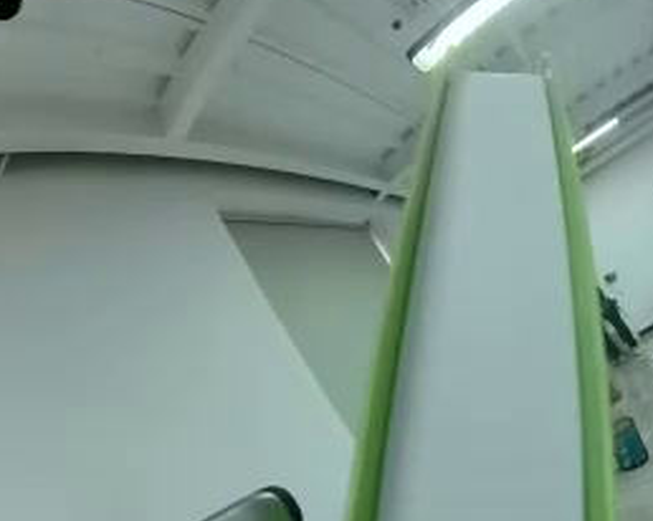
> How far off is the spot at (639, 155) from whoever took this picture? (Unit: feet)
11.6 ft
> am i right that the spot at (596, 173) is further from camera than the spot at (408, 494)
Yes or no?
yes
> I want to know how far the spot at (236, 284) is from the camera. (Unit: feet)
6.2 ft
